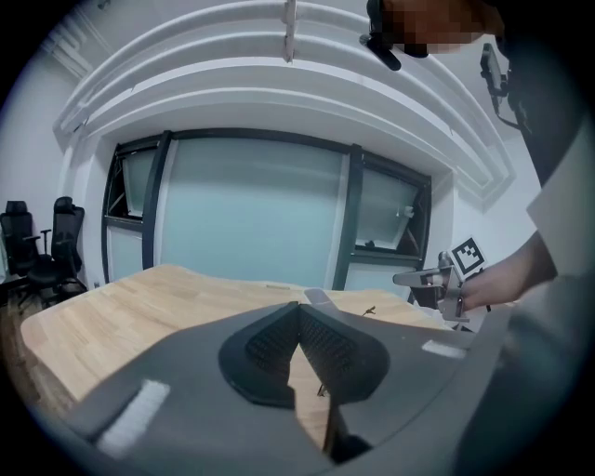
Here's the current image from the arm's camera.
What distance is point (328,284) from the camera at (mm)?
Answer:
1141
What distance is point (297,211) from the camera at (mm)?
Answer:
1093
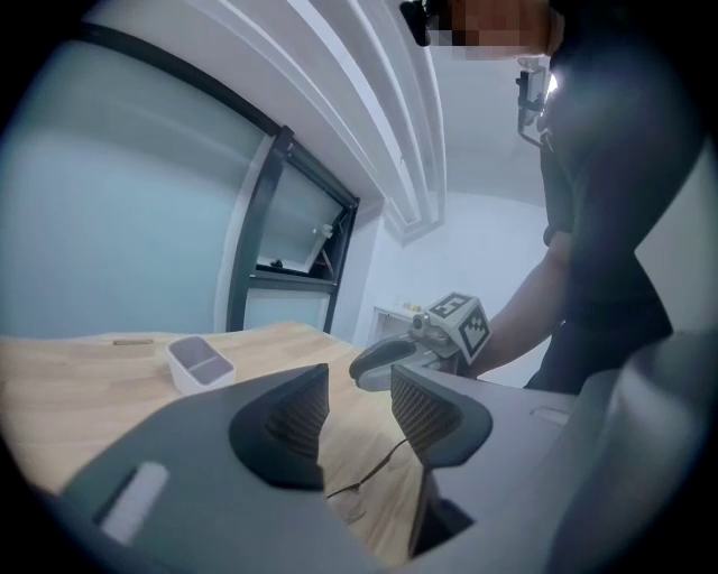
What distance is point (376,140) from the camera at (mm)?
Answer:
1031
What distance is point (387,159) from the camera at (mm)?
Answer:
1223
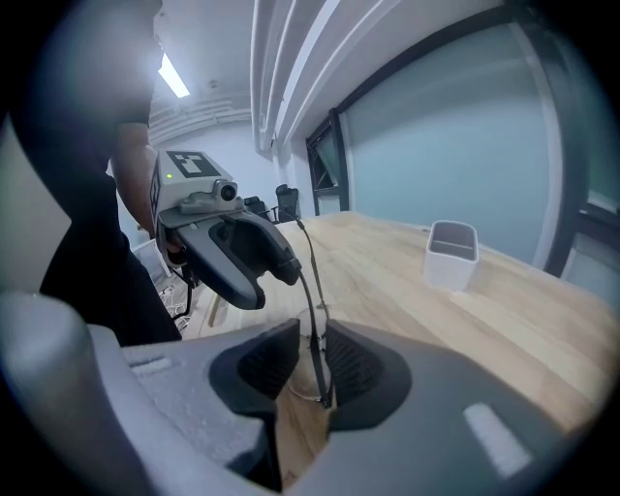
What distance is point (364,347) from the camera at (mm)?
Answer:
64
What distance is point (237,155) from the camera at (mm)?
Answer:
2685
